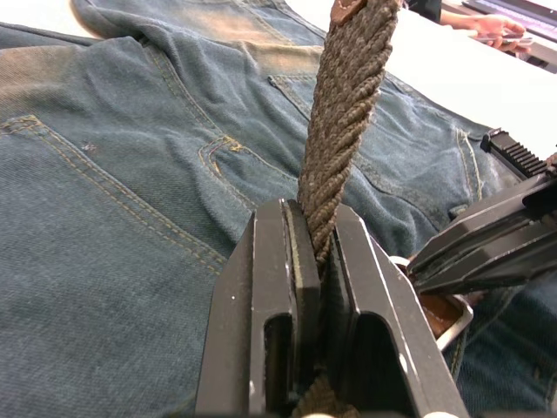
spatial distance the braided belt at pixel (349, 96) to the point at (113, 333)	11.7 centimeters
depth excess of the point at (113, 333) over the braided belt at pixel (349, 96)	5.6 centimeters
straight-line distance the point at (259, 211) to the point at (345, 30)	4.6 centimeters
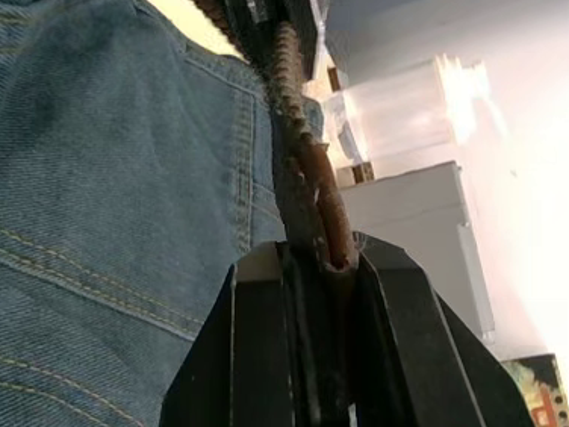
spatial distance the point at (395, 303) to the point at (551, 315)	69.7 centimeters
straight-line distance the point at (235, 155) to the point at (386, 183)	33.5 centimeters
